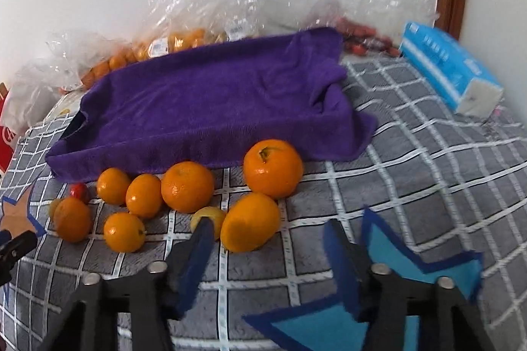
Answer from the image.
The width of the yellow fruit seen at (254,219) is 1.6 in.
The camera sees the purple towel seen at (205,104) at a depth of 10.1 in.
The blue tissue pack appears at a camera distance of 7.2 in.
